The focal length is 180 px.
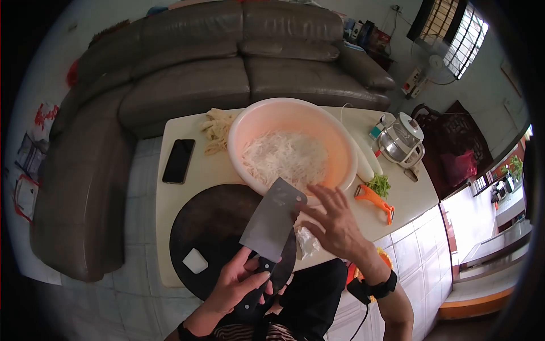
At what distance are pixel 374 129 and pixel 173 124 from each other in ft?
2.73

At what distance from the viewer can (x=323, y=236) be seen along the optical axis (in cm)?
29.2

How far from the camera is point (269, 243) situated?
299mm

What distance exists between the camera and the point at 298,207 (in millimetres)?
357

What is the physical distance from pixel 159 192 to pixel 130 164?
0.86 metres

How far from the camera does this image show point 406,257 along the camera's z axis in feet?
2.94

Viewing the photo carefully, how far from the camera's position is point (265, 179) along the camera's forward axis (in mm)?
481

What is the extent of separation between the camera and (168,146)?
519 millimetres

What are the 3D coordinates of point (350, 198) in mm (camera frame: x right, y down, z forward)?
(254, 61, 522)

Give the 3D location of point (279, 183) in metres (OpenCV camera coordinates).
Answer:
(0.018, 0.009, 0.384)

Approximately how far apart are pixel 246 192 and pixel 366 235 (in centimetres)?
39.2

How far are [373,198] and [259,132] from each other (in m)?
0.44

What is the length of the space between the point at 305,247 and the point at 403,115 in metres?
0.62

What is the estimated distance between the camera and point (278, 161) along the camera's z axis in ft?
1.68

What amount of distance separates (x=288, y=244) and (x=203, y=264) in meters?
0.20

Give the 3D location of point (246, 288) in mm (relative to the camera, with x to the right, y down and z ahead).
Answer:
(-38, 166, 228)

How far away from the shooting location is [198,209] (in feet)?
1.33

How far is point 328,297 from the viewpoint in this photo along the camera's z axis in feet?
1.30
